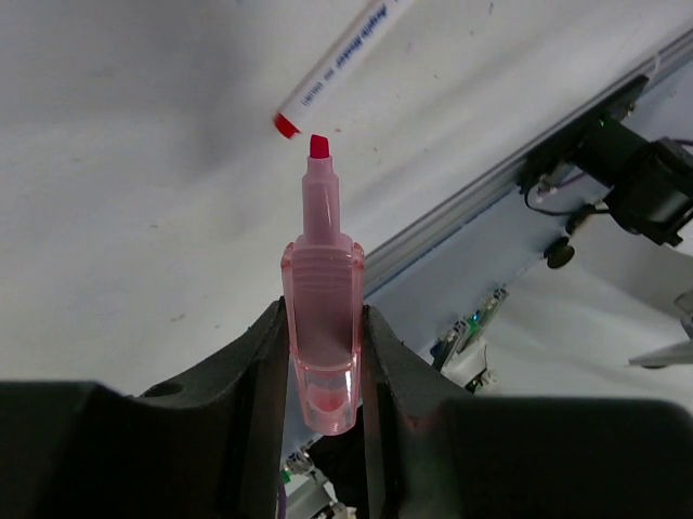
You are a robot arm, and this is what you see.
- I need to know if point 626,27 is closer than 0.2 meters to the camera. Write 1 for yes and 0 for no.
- 0
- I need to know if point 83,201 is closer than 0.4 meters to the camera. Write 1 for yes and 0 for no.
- 1
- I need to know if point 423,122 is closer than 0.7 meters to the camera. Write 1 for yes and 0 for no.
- 1
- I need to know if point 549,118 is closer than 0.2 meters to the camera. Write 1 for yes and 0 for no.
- 0
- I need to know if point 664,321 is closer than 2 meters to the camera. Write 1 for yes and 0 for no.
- 1
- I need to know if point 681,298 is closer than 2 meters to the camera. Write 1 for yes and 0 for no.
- 1
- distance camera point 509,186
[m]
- It's roughly 0.485 meters from the lens.
